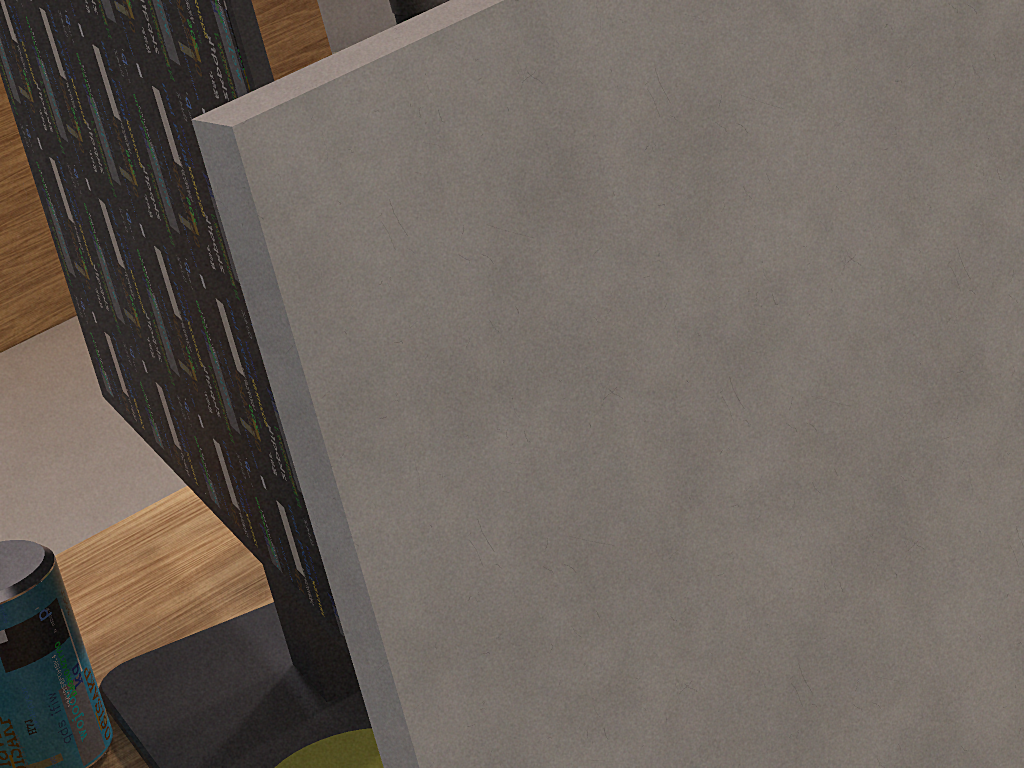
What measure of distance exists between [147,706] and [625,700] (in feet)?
2.479

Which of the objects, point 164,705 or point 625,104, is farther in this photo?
point 164,705

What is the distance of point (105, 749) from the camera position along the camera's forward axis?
169.9 cm

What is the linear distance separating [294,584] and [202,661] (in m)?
0.181

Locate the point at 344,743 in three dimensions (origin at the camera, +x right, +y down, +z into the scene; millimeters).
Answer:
(-69, 149, 1400)

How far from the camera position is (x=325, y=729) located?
1650mm

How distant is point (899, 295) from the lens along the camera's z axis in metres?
1.045

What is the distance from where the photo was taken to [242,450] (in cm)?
159.1

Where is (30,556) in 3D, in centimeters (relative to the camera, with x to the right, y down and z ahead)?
(-23.9, 8.5, 167.7)

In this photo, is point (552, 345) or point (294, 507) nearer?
point (552, 345)

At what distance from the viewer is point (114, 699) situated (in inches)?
68.47

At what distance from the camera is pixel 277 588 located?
5.544ft

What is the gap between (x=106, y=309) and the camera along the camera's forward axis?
1801mm

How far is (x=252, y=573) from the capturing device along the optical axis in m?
1.867

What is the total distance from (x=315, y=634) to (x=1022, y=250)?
66.4cm

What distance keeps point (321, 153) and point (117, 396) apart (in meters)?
0.982

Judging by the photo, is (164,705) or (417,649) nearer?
(417,649)
